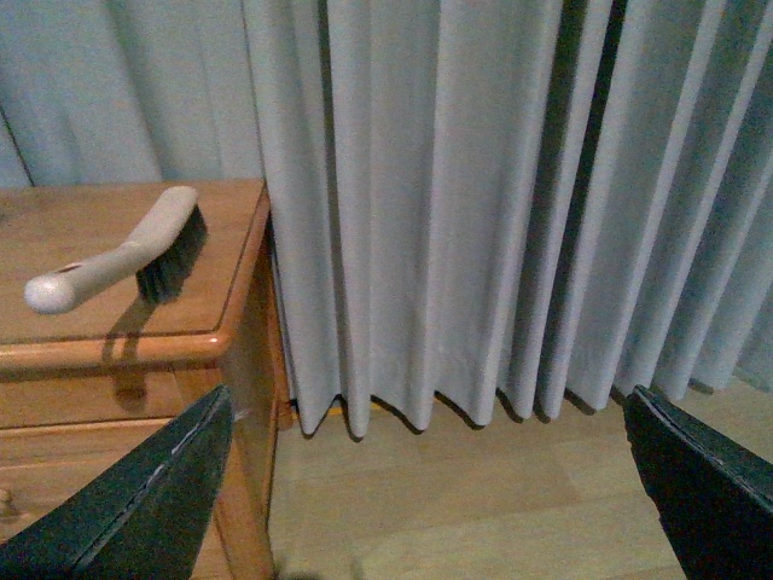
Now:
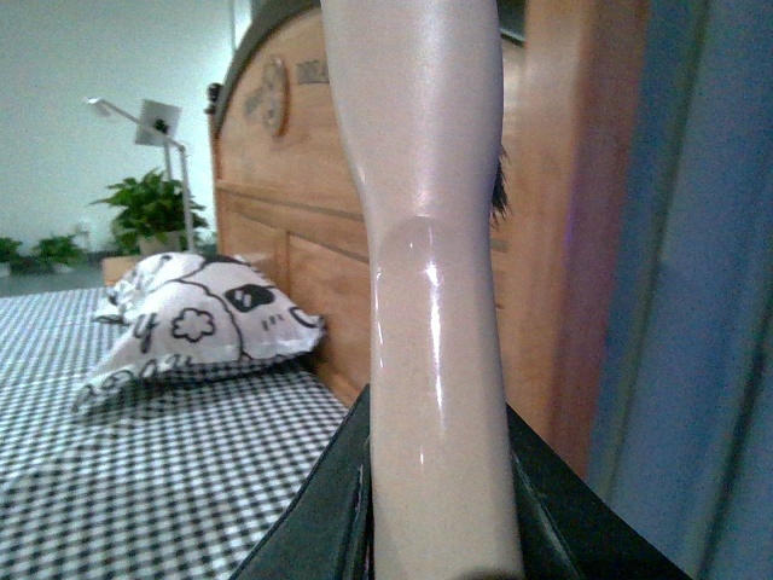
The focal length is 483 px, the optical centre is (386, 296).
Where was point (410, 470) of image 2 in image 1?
moved
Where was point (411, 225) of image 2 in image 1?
moved
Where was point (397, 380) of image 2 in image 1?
moved
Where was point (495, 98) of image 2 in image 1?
moved
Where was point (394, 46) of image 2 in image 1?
moved
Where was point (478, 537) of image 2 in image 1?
moved
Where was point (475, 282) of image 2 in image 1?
moved
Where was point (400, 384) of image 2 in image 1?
moved
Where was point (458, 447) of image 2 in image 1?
moved
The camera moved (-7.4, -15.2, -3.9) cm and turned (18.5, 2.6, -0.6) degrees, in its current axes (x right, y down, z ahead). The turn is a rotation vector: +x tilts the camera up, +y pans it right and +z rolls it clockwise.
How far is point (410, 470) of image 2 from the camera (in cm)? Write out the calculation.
Match in image 1: it moved, so can't triangulate
Estimated depth ≈ 7.3 cm
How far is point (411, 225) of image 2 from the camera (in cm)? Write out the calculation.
Match in image 1: it moved, so can't triangulate
Estimated depth ≈ 8.9 cm
